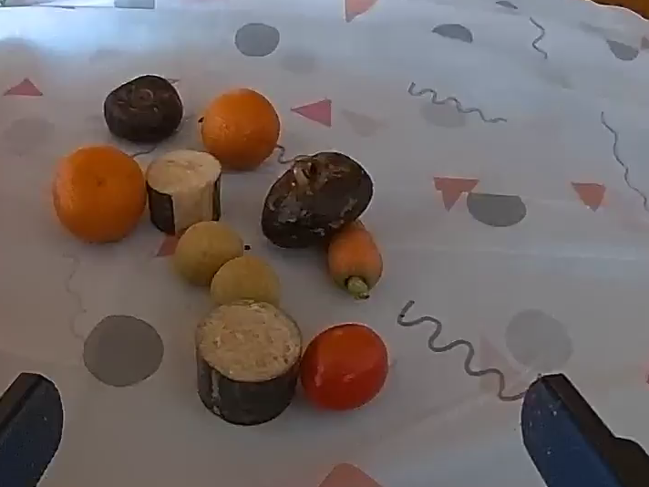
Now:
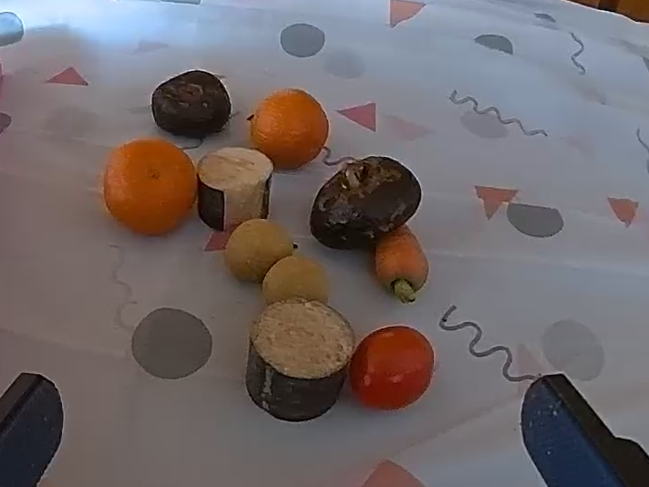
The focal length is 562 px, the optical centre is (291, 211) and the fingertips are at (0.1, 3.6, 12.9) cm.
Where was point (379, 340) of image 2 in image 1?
[329, 340]
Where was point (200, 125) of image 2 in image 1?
[155, 129]
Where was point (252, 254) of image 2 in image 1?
[200, 258]
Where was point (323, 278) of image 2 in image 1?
[272, 279]
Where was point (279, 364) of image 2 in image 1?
[224, 367]
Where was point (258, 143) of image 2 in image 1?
[209, 145]
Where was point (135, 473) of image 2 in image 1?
[88, 482]
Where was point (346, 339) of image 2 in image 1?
[294, 340]
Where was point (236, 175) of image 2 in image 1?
[184, 178]
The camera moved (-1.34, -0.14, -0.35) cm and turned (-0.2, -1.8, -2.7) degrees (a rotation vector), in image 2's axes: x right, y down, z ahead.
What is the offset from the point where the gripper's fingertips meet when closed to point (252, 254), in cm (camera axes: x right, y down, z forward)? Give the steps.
In image 1: (200, 258)
Lens distortion: small
Without the rotation = (200, 258) rotated by (0.2, 1.8, 2.7) degrees = (216, 252)
Parallax in x = 216 − 252 = -36 px
Pixels from centre = 216 − 291 = -75 px
Depth = (focal length × move right − pixels from centre × move ahead) / parallax = (562 × (-1.34) − (-75) × (-0.35)) / (-36) = (-753.08 − 26.25) / (-36) = -779.33 / (-36) = 21.6 cm
Right of the camera = (x − centre x) × depth / focal length = (252 − 291) × 21.6 / 562 = -1.5 cm
Down from the camera = (y − centre y) × depth / focal length = (254 − 211) × 21.6 / 562 = 1.7 cm
Offset = (right, down, depth) − fingertips = (-1.5, 1.7, 21.6) − (0.1, 3.6, 12.9) = (-1.6, -1.9, 8.7) cm
Between the fingers? no
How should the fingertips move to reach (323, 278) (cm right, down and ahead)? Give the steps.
In image 1: (272, 279)
Lens distortion: small
Without the rotation = (272, 279) rotated by (0.2, 1.8, 2.7) degrees = (287, 276)
Parallax in x = 287 − 323 = -36 px
Pixels from centre = 287 − 291 = -4 px
Depth = (focal length × move right − pixels from centre × move ahead) / parallax = (562 × (-1.34) − (-4) × (-0.35)) / (-36) = (-753.08 − 1.4) / (-36) = -754.48 / (-36) = 21.0 cm
Right of the camera = (x − centre x) × depth / focal length = (323 − 291) × 21.0 / 562 = 1.2 cm
Down from the camera = (y − centre y) × depth / focal length = (278 − 211) × 21.0 / 562 = 2.5 cm
Offset = (right, down, depth) − fingertips = (1.2, 2.5, 21.0) − (0.1, 3.6, 12.9) = (1.1, -1.1, 8.1) cm
Between the fingers? no
